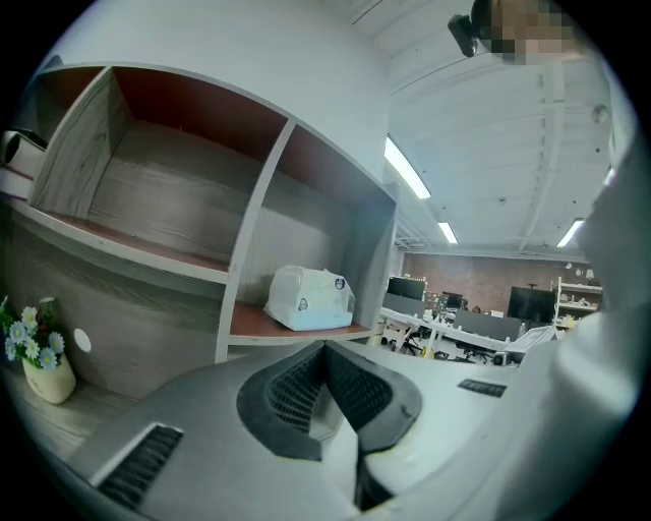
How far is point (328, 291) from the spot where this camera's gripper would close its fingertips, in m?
0.146

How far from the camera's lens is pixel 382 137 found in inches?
19.65

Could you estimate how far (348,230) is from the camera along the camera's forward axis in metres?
0.404

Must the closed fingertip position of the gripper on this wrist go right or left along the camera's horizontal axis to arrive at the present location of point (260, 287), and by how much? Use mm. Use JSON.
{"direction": "left", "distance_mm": 137}

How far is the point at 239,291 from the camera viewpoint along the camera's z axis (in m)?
0.264

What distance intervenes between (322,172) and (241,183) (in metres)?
0.159

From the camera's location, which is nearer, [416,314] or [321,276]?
[321,276]

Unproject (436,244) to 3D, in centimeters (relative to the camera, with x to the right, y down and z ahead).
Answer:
(361.0, -51.3, 438.2)

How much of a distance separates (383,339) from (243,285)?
3.429 meters

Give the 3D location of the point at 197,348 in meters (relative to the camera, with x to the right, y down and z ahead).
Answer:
(-0.241, 0.166, 0.213)

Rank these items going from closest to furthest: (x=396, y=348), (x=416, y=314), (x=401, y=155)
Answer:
(x=401, y=155), (x=416, y=314), (x=396, y=348)

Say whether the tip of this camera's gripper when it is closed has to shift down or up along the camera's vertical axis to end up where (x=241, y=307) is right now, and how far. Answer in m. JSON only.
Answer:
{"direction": "down", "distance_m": 0.030}

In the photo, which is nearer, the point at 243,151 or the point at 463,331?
the point at 243,151

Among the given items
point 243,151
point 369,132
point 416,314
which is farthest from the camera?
point 416,314

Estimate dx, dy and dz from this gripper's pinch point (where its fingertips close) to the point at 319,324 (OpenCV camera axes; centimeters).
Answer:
(-1.8, 4.6, 11.8)

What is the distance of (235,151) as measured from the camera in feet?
0.781

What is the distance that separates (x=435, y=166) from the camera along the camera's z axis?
5.779ft

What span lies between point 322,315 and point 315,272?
2.79 inches

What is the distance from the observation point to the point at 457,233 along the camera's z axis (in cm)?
341.4

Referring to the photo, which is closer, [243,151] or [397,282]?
[243,151]

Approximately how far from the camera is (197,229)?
0.219 meters

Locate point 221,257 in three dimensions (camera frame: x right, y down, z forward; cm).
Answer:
(-19.2, -0.4, 24.8)

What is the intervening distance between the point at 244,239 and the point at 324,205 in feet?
0.825

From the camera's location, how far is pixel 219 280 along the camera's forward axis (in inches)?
5.37

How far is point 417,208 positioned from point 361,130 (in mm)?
3268

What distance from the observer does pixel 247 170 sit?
258 millimetres

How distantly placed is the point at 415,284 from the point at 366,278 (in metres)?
2.389
